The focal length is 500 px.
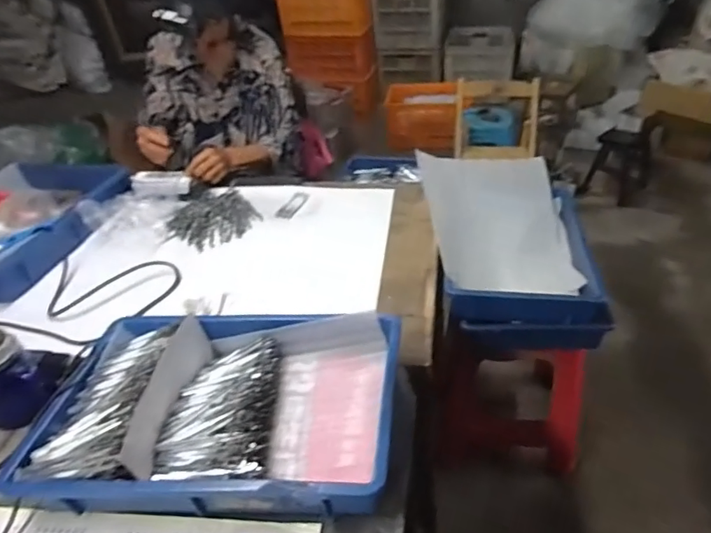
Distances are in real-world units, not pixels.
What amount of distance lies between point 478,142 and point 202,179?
68.07 inches

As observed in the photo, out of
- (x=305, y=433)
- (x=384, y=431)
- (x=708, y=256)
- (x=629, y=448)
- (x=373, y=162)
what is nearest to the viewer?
(x=384, y=431)

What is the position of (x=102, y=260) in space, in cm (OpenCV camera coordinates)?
(-51.2, -0.6, 112.7)

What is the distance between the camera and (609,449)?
1309 mm

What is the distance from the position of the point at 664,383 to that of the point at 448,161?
40.48 inches

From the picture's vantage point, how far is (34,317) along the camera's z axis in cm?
101.0

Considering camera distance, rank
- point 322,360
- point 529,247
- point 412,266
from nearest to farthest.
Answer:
1. point 322,360
2. point 412,266
3. point 529,247

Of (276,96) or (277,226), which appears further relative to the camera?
(276,96)

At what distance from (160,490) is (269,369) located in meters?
0.22

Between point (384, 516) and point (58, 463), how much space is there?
0.38 meters

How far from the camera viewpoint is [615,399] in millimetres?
1435

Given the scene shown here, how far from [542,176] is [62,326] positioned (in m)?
1.07

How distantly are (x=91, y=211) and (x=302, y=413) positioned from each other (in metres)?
0.68

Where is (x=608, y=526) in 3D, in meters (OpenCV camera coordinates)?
(0.634, 0.655, 1.136)

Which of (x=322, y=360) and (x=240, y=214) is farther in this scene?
(x=240, y=214)

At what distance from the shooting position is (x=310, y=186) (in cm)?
130.4

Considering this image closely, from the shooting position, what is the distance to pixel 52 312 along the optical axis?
995 mm

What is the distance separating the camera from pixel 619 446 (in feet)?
4.32

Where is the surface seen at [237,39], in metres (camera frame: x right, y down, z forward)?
(-0.297, -0.591, 1.444)

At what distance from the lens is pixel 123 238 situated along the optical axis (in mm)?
1166

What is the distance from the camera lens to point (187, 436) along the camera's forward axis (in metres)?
0.63

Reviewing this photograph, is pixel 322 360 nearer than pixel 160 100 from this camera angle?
Yes

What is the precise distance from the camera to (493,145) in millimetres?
2606
